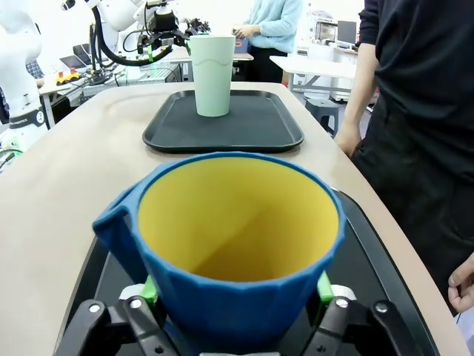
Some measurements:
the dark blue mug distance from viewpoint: 138 millimetres
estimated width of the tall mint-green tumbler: 73 millimetres
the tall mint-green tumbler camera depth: 472 millimetres
